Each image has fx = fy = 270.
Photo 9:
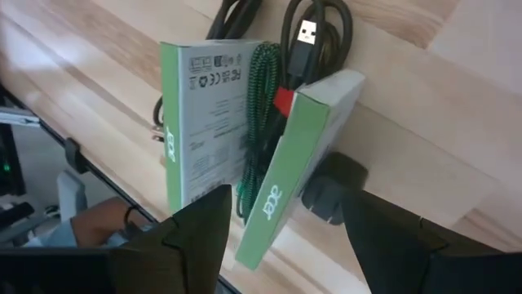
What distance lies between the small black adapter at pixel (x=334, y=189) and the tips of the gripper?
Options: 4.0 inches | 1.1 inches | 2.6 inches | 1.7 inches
2.6 inches
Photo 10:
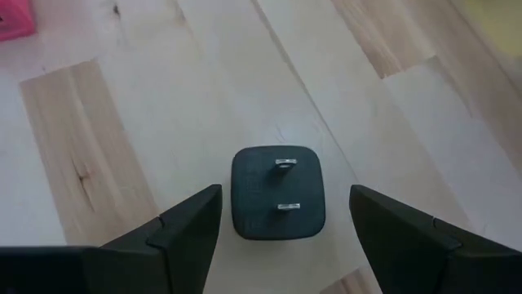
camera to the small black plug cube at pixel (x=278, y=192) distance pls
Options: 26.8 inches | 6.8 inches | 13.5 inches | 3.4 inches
3.4 inches
